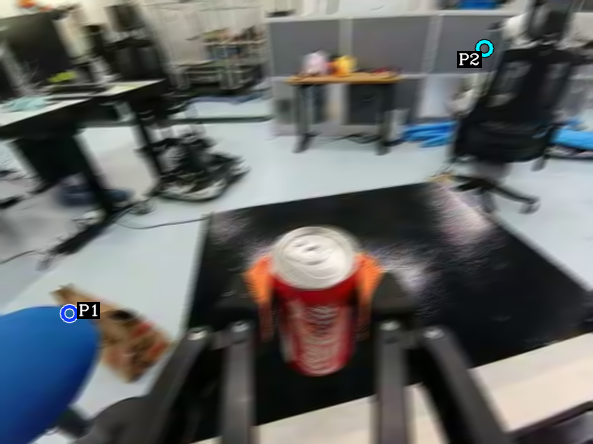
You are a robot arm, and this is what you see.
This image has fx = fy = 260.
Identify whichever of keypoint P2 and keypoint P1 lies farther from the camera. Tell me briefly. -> That would be keypoint P2.
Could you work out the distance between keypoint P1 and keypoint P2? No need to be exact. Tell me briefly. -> That's roughly 3.5 m.
